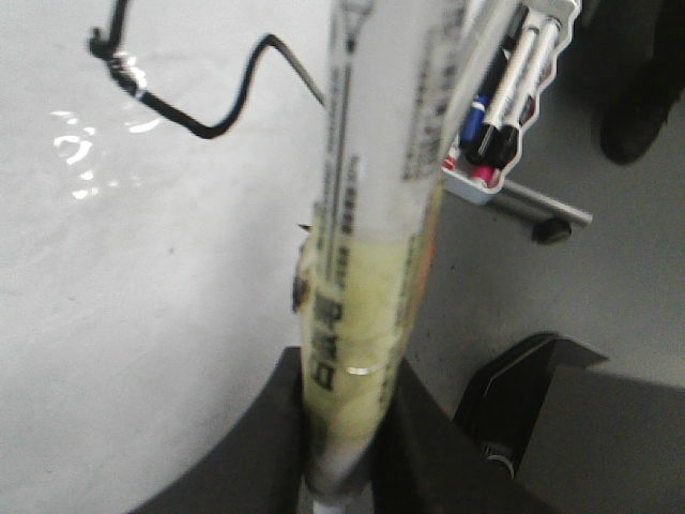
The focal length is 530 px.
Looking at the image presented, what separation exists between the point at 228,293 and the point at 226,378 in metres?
0.03

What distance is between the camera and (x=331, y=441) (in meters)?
0.09

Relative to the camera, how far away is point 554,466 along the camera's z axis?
747mm

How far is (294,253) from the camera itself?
0.21 meters

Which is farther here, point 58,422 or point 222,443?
point 58,422

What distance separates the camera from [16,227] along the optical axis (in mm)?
148

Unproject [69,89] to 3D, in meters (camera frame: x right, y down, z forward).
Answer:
(-0.079, -0.042, 0.154)

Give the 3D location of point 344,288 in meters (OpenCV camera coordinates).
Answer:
(0.000, 0.008, 0.080)

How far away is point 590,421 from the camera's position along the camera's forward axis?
2.406ft

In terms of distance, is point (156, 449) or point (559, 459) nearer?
point (156, 449)

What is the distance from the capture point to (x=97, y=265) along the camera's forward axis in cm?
16.3

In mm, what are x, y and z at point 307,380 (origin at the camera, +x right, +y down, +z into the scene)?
(-6, 25, 91)

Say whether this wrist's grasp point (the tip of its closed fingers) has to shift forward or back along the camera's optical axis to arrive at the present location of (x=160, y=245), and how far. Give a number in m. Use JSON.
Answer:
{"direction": "forward", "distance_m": 0.058}

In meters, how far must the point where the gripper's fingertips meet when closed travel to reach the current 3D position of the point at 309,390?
0.03

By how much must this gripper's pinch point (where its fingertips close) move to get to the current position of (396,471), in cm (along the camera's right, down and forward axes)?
(0.8, 0.3, -3.5)

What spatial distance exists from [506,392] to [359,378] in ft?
3.04

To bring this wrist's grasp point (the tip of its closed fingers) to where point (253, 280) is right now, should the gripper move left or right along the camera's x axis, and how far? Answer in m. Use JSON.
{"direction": "left", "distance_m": 0.033}

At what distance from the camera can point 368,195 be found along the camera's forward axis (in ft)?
0.23

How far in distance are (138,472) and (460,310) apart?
1.00m

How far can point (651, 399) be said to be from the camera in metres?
0.66

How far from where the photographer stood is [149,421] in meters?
0.18

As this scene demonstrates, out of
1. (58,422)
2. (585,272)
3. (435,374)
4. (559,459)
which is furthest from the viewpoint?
(585,272)

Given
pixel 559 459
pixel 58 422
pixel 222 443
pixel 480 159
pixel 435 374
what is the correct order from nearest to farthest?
1. pixel 222 443
2. pixel 58 422
3. pixel 480 159
4. pixel 559 459
5. pixel 435 374

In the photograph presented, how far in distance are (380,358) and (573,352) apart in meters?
0.94

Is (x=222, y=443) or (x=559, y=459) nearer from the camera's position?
(x=222, y=443)

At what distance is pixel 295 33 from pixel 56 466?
16.7 centimetres

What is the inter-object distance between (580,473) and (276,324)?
65.9 cm
